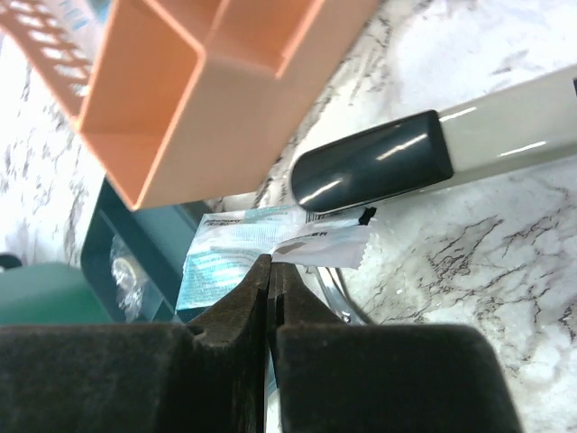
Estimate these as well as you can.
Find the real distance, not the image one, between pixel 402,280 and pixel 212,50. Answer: approximately 144 millimeters
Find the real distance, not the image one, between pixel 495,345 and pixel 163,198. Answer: approximately 177 millimeters
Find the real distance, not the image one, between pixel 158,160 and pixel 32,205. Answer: approximately 407 millimeters
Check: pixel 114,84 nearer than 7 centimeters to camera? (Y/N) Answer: N
